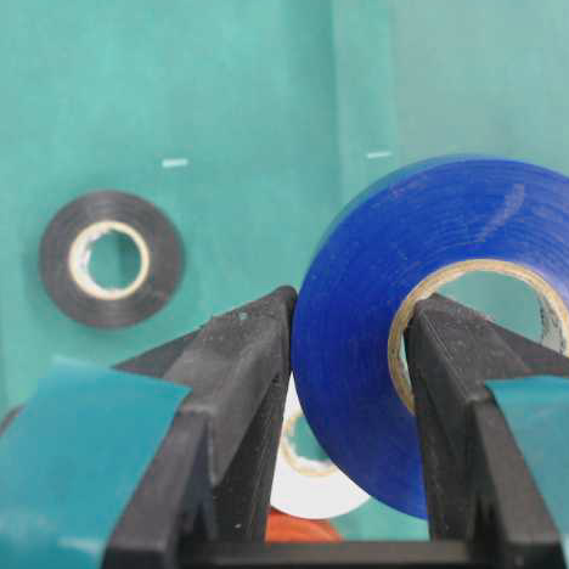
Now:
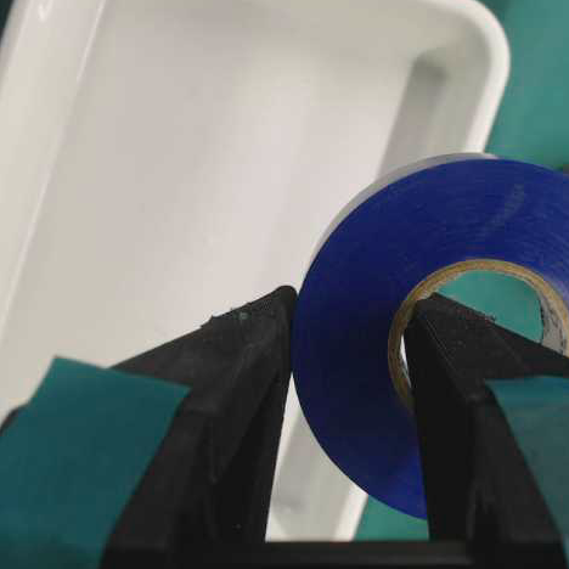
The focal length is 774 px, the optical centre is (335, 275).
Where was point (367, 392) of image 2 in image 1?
moved
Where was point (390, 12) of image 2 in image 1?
out of view
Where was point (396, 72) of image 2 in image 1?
out of view
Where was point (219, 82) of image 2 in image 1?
out of view
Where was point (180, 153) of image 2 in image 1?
out of view
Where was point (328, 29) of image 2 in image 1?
out of view
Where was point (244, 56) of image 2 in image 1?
out of view
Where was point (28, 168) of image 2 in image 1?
out of view
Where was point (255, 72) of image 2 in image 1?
out of view
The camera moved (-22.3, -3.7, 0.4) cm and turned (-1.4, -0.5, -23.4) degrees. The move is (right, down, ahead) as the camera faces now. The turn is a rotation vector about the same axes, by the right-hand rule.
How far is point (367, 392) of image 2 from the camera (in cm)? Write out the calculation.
Same point in image 1: it moved, so can't triangulate
Depth ≈ 15.0 cm
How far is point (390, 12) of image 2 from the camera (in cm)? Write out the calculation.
Same point in image 1: out of view, so can't triangulate
Depth ≈ 37.4 cm
